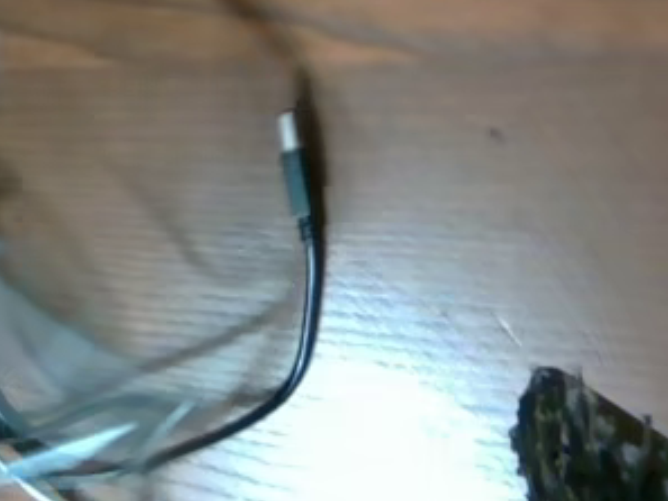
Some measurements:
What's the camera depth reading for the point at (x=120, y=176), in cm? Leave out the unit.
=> 25.8
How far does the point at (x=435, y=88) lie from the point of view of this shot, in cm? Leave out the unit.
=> 22.5
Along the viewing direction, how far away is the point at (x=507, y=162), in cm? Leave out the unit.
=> 22.5
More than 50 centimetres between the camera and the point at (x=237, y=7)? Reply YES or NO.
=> NO
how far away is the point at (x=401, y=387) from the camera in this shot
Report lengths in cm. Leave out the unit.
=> 24.9
